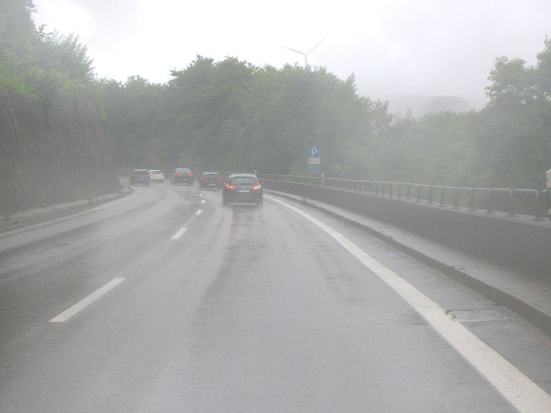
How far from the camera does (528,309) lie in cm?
1457

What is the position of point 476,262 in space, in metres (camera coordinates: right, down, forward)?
(3.07, 0.85, 21.09)

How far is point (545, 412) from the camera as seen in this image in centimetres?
890

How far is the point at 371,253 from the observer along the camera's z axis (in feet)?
87.4

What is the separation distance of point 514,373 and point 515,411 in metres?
1.74

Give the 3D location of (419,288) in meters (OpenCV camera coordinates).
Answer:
(1.91, 1.07, 18.30)

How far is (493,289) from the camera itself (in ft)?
54.8

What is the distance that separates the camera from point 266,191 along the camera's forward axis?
61.0 meters

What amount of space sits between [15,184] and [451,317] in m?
29.2

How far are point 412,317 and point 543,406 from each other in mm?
5502

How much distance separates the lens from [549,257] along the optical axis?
55.3ft

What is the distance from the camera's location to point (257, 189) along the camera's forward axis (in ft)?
200

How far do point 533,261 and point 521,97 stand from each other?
4642cm

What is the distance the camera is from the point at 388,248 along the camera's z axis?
27752 millimetres

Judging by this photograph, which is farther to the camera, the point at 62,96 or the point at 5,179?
the point at 62,96

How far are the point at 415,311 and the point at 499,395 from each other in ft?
19.8

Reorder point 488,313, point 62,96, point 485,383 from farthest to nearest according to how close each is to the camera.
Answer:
point 62,96
point 488,313
point 485,383

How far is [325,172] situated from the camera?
7367 cm

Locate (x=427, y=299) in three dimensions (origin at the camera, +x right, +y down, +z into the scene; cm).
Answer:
(184, 112, 1673)

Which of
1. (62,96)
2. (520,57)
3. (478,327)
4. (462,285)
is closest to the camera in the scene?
(478,327)

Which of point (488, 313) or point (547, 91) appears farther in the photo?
point (547, 91)

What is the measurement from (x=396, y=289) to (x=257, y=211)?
140 feet

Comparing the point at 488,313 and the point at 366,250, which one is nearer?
the point at 488,313
